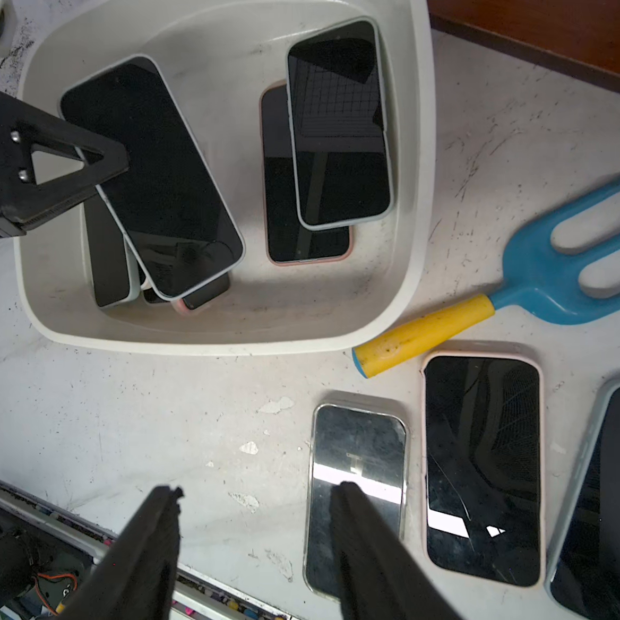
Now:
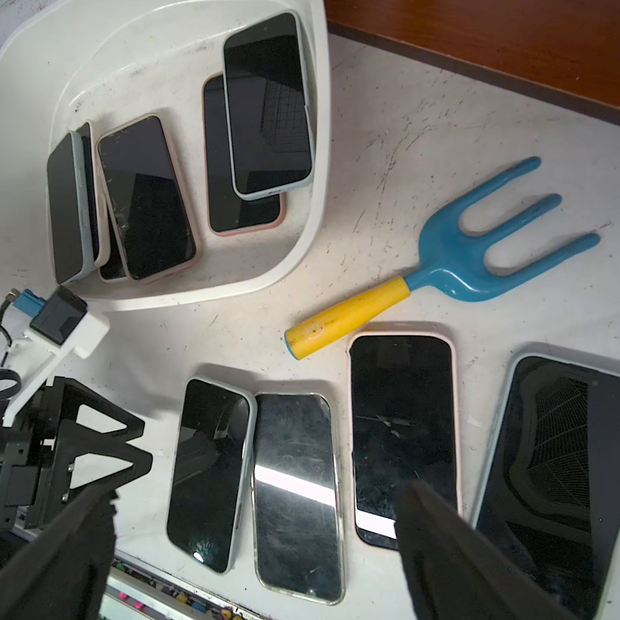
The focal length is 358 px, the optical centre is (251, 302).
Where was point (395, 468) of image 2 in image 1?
[472, 493]
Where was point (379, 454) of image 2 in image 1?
[455, 478]
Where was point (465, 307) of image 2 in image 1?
[553, 329]
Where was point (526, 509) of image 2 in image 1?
[615, 540]
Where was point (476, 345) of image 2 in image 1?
[563, 369]
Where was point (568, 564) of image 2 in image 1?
out of view
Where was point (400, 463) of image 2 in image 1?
[478, 487]
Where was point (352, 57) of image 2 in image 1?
hidden
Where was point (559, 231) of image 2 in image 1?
out of view
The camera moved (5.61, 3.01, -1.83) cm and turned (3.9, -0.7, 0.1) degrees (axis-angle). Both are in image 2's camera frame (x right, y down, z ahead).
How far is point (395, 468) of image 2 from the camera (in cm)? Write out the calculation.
In image 1: (472, 493)
Lens distortion: small, but non-square pixels can throw off triangulation
Estimated depth ≈ 26.5 cm
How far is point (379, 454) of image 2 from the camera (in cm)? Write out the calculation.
In image 1: (455, 478)
Lens distortion: small, but non-square pixels can throw off triangulation
Estimated depth ≈ 26.9 cm
